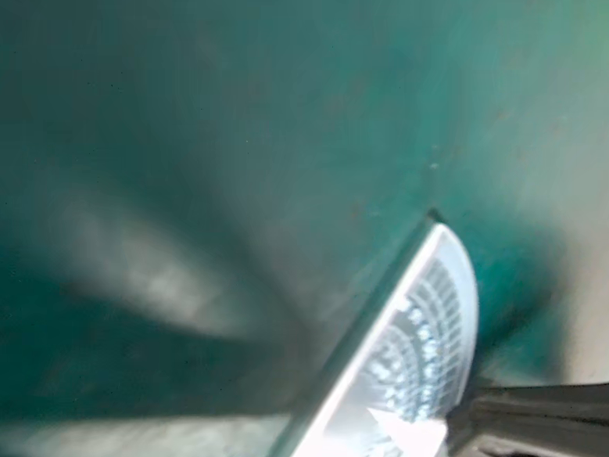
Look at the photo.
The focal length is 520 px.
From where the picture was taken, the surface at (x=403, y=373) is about 4.3 inches away.
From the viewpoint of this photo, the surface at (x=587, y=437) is 4.4 inches away.
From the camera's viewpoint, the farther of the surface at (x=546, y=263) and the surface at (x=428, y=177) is the surface at (x=546, y=263).
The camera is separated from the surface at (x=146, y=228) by 2.6 inches.
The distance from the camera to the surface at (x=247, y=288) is 3.1 inches.
